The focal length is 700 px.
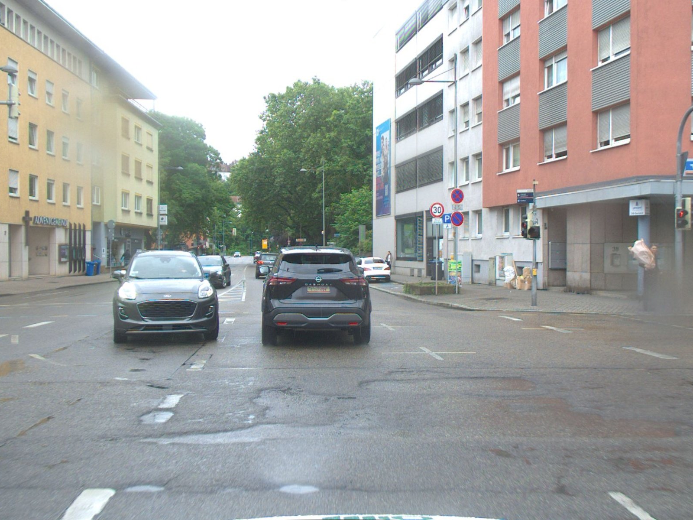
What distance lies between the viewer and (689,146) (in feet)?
73.3

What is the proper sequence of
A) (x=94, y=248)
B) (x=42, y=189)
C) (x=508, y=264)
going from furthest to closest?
(x=94, y=248), (x=42, y=189), (x=508, y=264)

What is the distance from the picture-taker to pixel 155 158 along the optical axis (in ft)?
215

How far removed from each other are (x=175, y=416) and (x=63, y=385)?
7.02 ft

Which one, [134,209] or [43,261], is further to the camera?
[134,209]

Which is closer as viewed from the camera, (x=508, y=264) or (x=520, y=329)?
(x=520, y=329)

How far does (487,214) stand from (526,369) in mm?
25972

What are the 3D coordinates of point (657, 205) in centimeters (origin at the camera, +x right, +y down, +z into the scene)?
(1140, -189, 2572)

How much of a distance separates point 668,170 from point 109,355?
61.2ft

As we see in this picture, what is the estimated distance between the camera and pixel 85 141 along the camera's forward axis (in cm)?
4981

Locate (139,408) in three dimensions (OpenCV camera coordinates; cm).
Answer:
(-203, 139, 683)

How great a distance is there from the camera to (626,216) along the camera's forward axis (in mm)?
25705

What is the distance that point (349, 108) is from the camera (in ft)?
246

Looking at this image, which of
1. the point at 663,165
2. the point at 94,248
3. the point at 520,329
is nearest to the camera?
the point at 520,329

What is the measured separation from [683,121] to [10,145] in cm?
3372

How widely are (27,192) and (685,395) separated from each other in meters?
40.1

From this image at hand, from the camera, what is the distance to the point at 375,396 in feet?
24.3

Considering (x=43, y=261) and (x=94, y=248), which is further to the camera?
(x=94, y=248)

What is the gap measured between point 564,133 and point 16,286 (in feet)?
85.3

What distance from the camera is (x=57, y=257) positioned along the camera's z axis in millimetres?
44992

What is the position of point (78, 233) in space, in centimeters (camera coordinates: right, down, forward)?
(-1874, -178, 4872)

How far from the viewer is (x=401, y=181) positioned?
49.6m

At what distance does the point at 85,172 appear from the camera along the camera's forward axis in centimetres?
4993
